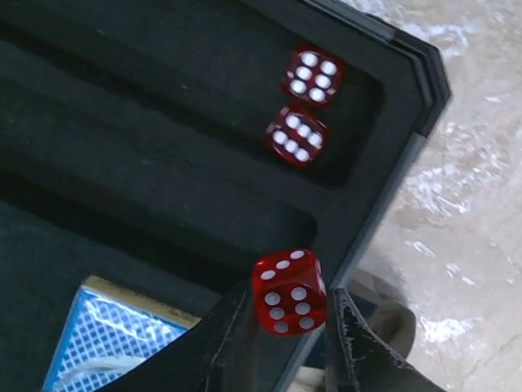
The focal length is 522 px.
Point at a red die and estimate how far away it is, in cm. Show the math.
Pixel: (289, 292)
Edge pixels: (280, 252), (296, 335)
Size in pixels = √((296 - 280)² + (335 - 252)²) = 85 px
True size ≈ 2.3 cm
Depth = focal length × true size / size in pixels = 522 × 2.3 / 85 = 14.1 cm
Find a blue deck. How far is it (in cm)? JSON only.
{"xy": [104, 332], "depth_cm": 18.3}
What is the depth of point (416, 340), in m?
0.26
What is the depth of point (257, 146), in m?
0.18
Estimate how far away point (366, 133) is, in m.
0.17
